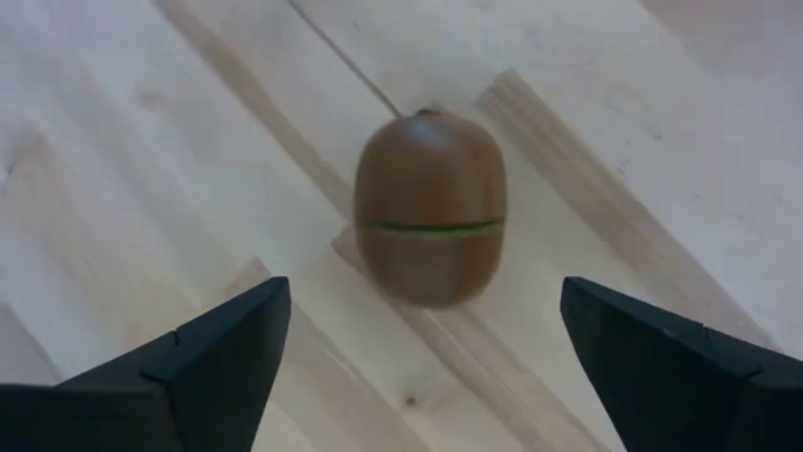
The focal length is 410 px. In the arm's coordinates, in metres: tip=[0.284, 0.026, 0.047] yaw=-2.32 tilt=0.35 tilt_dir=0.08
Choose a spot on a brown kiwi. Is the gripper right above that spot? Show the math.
Brown kiwi: pixel (428, 206)
Where the gripper would land: (448, 277)
Gap right in the image ≈ -0.005 m
Gap up in the image ≈ 0.021 m
Image right, in the arm's axes = (cos(yaw), sin(yaw)) = (cos(-2.32), sin(-2.32)) = (-0.681, -0.732)
Image up, in the arm's axes = (-sin(yaw), cos(yaw)) = (0.732, -0.681)
Move = gap right × image right + gap up × image up = -0.005 × (-0.681, -0.732) + 0.021 × (0.732, -0.681) = (0.019, -0.011) m
Goal = tip + move = (0.284, 0.026) + (0.019, -0.011) = (0.303, 0.015) m
Length of the move = √(0.019² + (-0.011)²) = 0.022 m
Lined up (within 0.02 m)? 0.022 ≥ 0.02, so no
